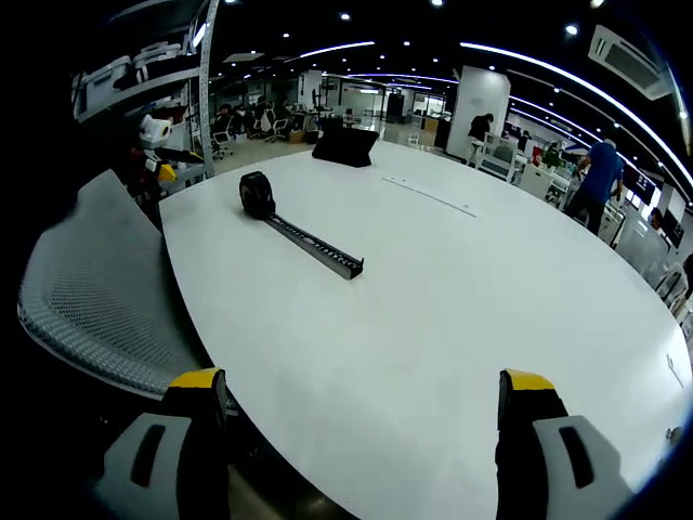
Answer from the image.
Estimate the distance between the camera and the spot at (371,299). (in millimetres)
About 294 millimetres.

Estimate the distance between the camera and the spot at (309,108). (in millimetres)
About 4799 millimetres.

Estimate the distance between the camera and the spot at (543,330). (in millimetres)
About 259 millimetres.

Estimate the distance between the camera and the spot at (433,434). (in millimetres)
About 165 millimetres.

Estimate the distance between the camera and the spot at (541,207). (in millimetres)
About 725 millimetres.

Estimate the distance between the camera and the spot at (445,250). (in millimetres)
About 390 millimetres.

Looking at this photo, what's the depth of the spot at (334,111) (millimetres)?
About 4989 millimetres.

